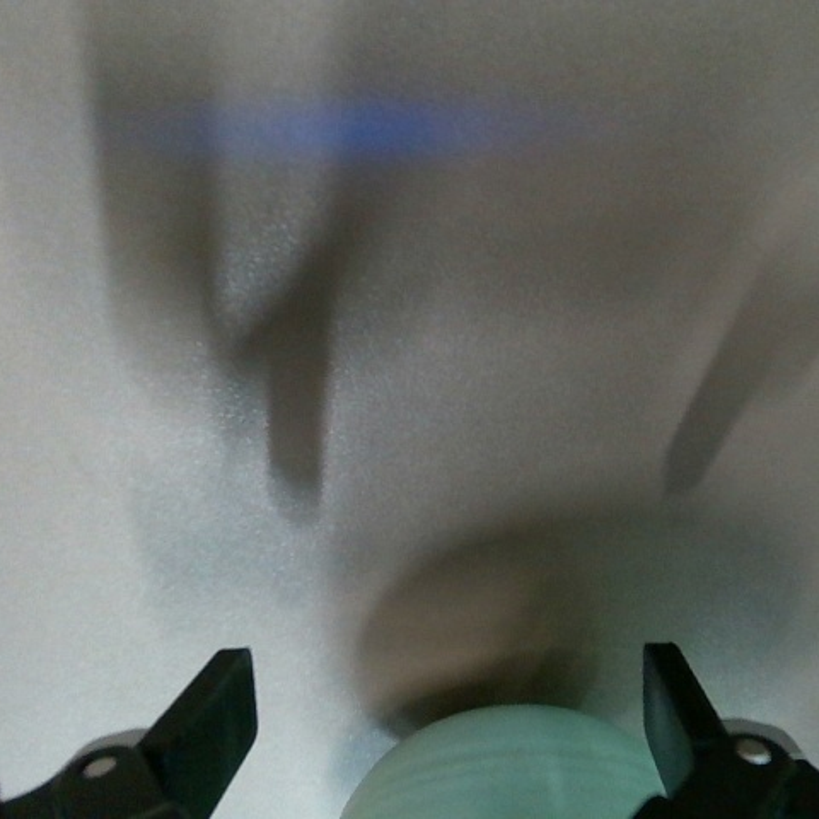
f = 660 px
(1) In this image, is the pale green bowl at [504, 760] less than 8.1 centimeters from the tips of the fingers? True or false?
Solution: true
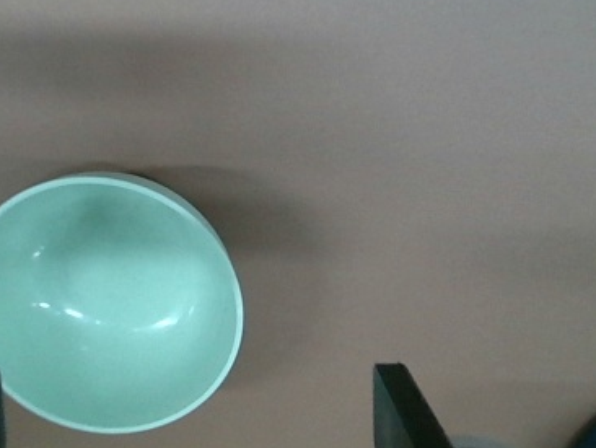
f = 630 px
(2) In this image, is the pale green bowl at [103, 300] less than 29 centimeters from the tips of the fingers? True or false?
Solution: true
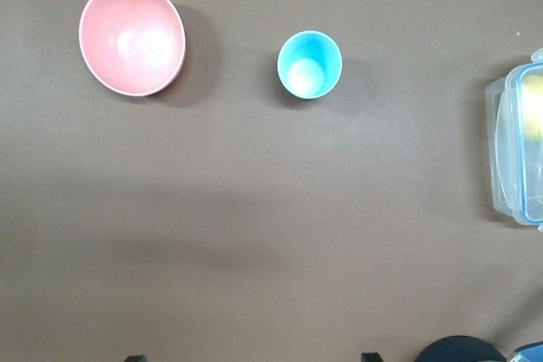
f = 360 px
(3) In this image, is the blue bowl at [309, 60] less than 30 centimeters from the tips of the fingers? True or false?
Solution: false
